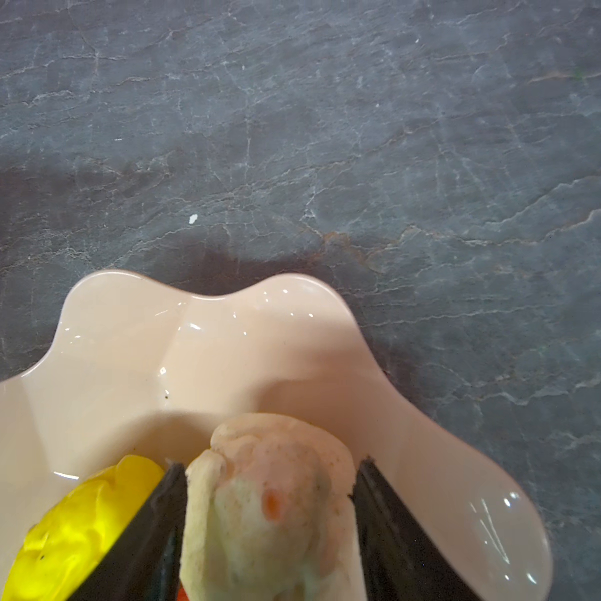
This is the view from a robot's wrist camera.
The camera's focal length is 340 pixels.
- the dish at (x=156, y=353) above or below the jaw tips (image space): above
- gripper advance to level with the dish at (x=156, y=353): 0.077 metres
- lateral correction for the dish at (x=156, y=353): left
